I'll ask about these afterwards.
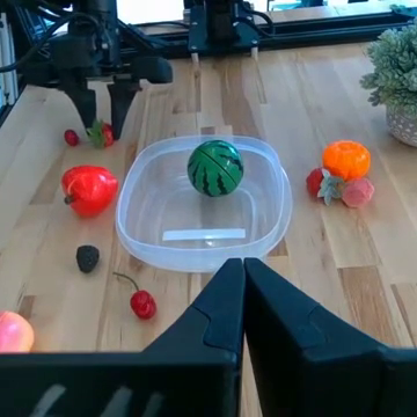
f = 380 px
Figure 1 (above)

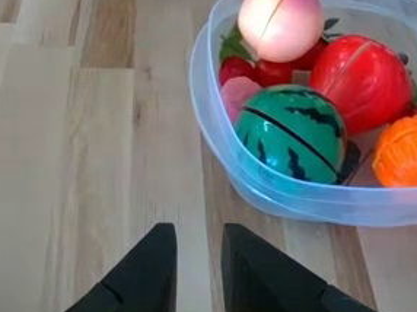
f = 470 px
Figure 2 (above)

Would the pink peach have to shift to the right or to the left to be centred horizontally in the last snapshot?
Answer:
Left
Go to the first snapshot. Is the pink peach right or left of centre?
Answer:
Left
